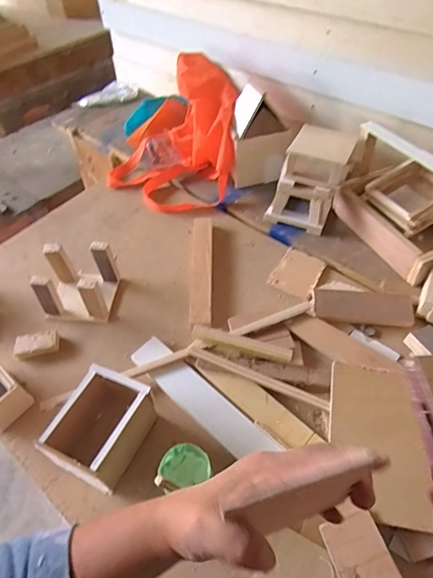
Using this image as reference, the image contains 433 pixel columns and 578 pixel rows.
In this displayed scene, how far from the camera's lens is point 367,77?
753 mm

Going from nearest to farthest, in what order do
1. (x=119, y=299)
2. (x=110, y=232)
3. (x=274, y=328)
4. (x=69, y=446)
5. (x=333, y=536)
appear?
(x=333, y=536), (x=69, y=446), (x=274, y=328), (x=119, y=299), (x=110, y=232)

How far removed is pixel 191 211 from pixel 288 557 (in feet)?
1.92

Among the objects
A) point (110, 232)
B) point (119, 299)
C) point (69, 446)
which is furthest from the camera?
point (110, 232)

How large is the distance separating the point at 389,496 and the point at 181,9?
1.04 metres

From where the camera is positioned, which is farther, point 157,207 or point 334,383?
point 157,207

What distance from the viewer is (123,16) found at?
108.6 cm

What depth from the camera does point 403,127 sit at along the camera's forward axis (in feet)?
2.51

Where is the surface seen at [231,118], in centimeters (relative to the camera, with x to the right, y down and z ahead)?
(2.8, -33.1, 79.4)

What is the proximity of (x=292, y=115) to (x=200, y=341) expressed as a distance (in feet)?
1.70

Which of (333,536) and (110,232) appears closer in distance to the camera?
(333,536)

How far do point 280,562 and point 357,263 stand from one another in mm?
460

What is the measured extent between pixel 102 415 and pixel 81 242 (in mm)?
356

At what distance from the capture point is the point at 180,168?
0.88m

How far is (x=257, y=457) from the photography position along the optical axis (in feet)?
0.93

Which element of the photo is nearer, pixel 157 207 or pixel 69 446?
pixel 69 446

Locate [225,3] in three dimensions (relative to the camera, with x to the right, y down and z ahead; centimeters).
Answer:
(1.9, -58.7, 84.1)

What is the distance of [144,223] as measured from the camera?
0.80 meters

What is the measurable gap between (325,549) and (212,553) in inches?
10.41

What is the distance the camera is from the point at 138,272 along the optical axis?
0.72 meters

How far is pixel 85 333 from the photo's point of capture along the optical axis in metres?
0.65

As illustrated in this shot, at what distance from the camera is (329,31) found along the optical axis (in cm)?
73.9

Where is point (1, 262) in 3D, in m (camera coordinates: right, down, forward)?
(-0.391, -0.048, 0.746)
